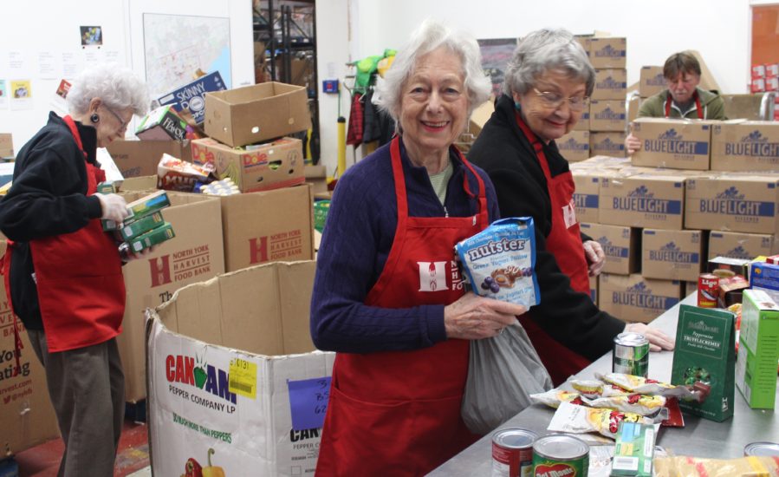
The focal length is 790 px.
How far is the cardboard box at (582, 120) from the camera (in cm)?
660.4
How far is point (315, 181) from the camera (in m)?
8.805
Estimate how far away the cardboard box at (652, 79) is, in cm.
638.7
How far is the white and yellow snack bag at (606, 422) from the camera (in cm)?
145.4
